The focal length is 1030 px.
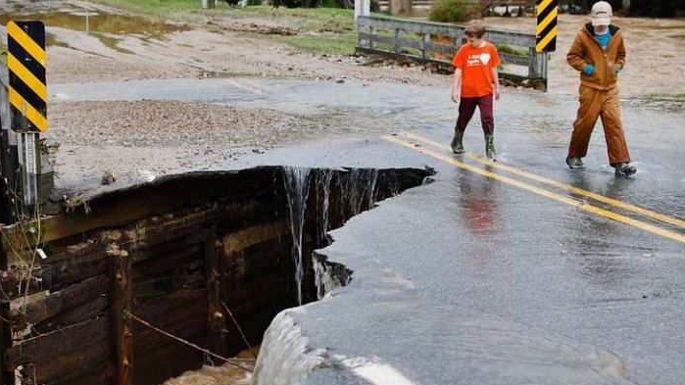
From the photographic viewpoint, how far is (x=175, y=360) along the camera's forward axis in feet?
35.7

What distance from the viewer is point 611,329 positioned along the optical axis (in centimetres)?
599

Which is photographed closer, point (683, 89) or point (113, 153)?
point (113, 153)

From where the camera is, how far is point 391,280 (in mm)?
6938

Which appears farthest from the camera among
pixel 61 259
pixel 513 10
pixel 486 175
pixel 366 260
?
pixel 513 10

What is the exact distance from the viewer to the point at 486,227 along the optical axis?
8501 millimetres

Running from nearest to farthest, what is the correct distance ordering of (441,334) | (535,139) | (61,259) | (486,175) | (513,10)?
(441,334)
(61,259)
(486,175)
(535,139)
(513,10)

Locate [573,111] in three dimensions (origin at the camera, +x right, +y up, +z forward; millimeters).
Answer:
(3677, 1293, 16298)

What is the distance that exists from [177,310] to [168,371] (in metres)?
0.66

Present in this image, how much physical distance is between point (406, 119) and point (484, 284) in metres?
8.21

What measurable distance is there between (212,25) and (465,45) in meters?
24.5

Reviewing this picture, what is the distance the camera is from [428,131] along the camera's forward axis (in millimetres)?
13575

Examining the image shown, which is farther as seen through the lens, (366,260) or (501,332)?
(366,260)

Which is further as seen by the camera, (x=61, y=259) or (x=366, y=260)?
(x=61, y=259)

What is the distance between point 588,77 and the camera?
10819 mm

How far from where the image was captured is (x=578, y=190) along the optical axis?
10004 millimetres

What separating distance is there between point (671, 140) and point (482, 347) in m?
8.34

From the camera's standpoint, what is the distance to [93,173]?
10303 mm

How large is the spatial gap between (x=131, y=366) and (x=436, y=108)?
25.4 feet

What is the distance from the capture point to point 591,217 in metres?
8.86

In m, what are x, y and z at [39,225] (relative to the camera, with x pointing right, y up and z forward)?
(-2.63, -0.29, 8.93)

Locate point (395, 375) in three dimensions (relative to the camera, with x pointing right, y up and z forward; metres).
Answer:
(0.27, -0.94, 5.23)

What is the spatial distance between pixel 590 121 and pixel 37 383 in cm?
612
